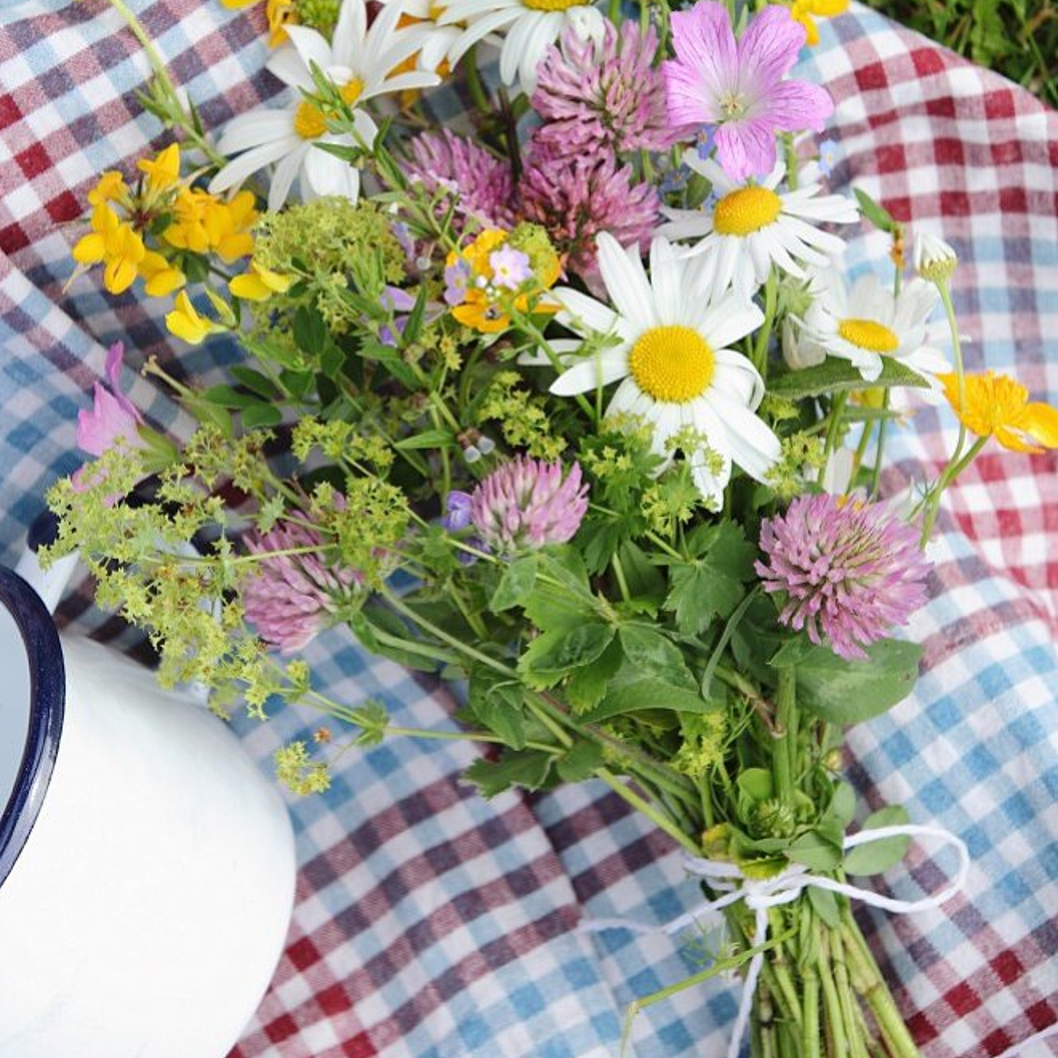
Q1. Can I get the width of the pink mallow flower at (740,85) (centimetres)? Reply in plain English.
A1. The real width of the pink mallow flower at (740,85) is roughly 3 centimetres.

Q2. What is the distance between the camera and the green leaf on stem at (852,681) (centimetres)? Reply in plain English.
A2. In camera coordinates, the green leaf on stem at (852,681) has a depth of 53 centimetres.

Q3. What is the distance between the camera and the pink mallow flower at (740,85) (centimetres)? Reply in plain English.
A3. In camera coordinates, the pink mallow flower at (740,85) has a depth of 50 centimetres.

